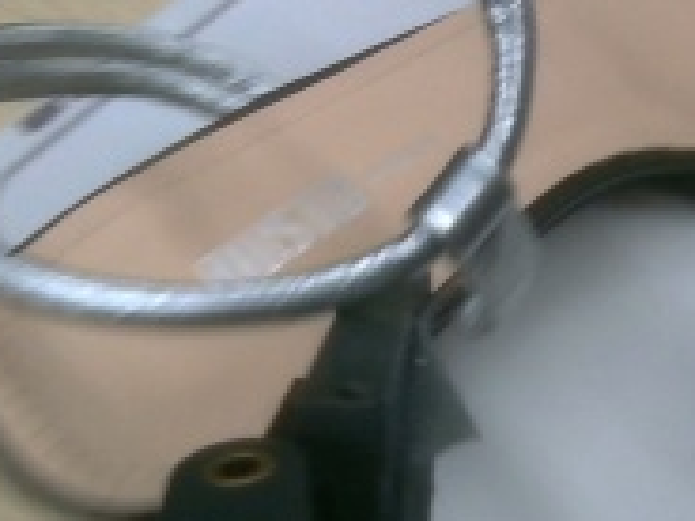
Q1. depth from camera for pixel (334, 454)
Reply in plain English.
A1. From the look of it, pixel (334, 454) is 7.2 centimeters from the camera.

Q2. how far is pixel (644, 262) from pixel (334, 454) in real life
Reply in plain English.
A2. The distance of pixel (334, 454) from pixel (644, 262) is about 12.1 centimeters.

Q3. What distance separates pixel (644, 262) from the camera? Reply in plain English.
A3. Pixel (644, 262) lies at roughly 17.2 centimeters from the camera.

